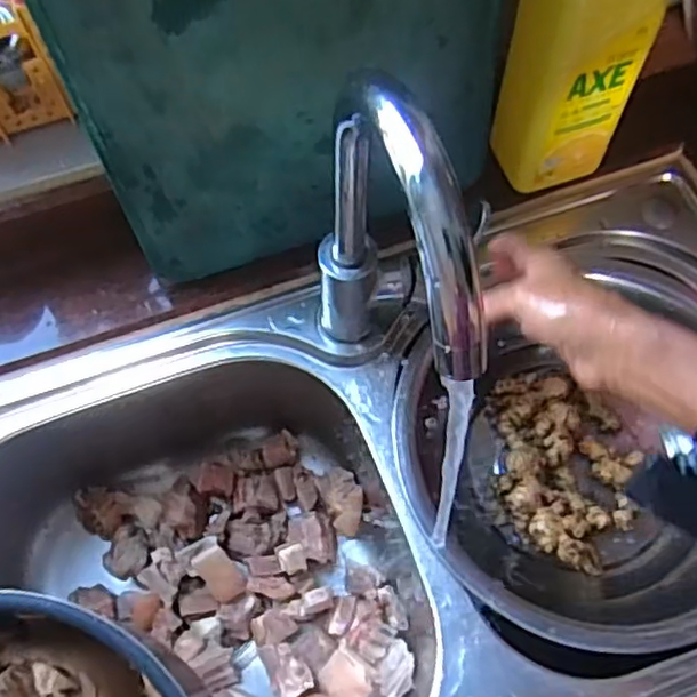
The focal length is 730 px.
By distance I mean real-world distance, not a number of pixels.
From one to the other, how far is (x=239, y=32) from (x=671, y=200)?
418 mm

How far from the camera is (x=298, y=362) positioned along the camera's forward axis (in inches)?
24.45

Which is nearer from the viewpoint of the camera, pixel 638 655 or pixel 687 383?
pixel 687 383

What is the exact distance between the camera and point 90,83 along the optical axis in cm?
45.6

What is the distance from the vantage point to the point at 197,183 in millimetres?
546

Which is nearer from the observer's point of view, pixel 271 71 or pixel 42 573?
pixel 271 71

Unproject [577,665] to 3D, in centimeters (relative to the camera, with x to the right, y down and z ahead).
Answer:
(16.3, 22.6, 52.1)

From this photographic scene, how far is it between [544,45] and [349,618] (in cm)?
50.8

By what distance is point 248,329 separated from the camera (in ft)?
2.03

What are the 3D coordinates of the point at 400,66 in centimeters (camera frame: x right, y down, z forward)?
(3.8, -20.2, 52.5)

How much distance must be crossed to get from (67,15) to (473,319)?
0.982 ft

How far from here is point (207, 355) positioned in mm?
624

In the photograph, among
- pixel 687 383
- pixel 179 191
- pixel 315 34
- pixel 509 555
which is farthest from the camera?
pixel 509 555

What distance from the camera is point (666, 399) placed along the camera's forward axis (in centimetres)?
36.9

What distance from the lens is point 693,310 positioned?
62.3cm

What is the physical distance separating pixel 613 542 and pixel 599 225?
279 millimetres

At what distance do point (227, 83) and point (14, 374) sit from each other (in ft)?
0.99

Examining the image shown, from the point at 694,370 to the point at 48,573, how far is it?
2.022 ft

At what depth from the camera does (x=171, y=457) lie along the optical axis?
0.76 m

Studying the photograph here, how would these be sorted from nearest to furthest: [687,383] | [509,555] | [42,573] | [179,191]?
[687,383] → [179,191] → [509,555] → [42,573]

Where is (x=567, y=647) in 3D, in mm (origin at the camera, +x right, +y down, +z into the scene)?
(157, 214, 525)

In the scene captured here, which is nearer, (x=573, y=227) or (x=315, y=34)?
(x=315, y=34)

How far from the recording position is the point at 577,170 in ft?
2.08
